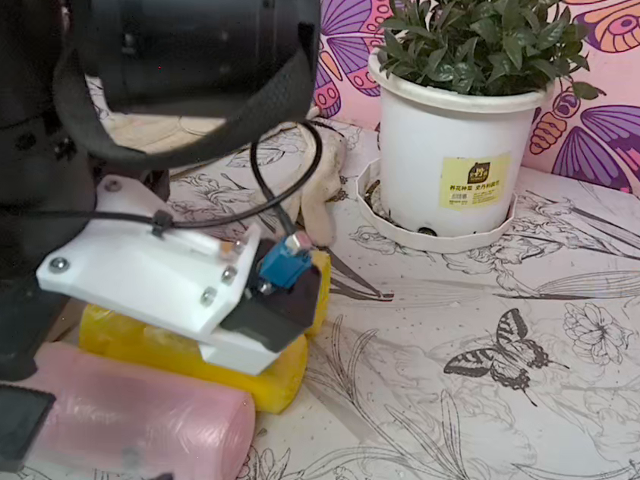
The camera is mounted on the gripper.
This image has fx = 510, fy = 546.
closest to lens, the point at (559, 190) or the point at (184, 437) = The point at (184, 437).
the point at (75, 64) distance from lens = 153 mm.
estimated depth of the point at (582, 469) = 294 mm.
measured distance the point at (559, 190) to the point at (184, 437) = 455 mm.
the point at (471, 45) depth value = 364 mm.
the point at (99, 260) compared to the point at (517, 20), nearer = The point at (99, 260).
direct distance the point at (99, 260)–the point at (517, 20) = 311 mm.
